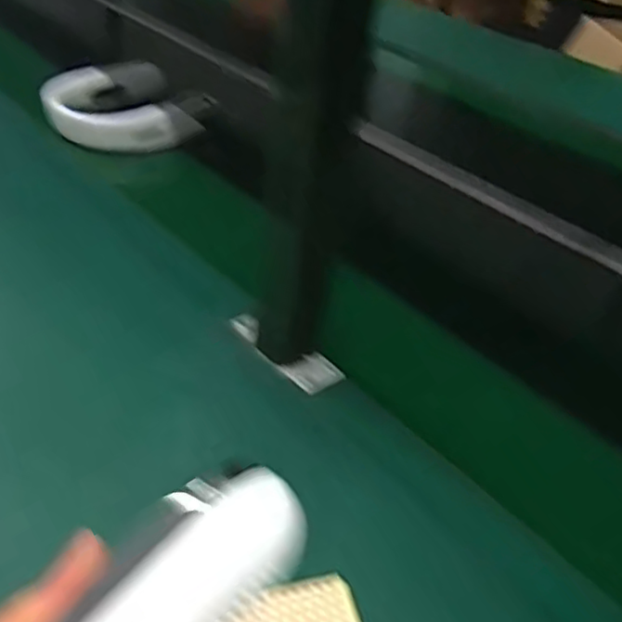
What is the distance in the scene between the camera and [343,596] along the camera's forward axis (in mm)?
391

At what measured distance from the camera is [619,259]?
0.773m

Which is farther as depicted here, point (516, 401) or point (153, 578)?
point (516, 401)

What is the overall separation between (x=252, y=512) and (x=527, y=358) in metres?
0.770

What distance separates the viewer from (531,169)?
3.637 ft

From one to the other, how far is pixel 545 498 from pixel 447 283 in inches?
17.63

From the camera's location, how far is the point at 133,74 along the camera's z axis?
38.26 inches

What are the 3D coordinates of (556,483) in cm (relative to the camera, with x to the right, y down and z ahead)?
(18.4, 12.9, 49.5)

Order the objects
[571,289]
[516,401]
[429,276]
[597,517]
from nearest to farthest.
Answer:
[597,517]
[516,401]
[571,289]
[429,276]

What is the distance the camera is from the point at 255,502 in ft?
0.532

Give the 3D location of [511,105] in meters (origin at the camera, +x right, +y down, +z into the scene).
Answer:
(0.412, -0.421, 1.351)

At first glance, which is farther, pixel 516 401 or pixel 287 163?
pixel 287 163

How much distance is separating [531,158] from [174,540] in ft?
3.529

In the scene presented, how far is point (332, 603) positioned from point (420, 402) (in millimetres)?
203

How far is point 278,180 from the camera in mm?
962

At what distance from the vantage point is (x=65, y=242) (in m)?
0.859

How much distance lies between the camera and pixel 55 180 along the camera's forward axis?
834 mm

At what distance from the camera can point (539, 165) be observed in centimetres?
110.4

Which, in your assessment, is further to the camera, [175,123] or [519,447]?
[175,123]

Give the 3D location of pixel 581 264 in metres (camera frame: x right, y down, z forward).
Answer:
(0.335, -0.058, 0.817)

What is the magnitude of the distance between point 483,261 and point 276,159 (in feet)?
1.074

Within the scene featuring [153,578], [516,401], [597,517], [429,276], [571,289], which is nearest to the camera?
[153,578]

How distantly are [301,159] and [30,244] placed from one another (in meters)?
0.387
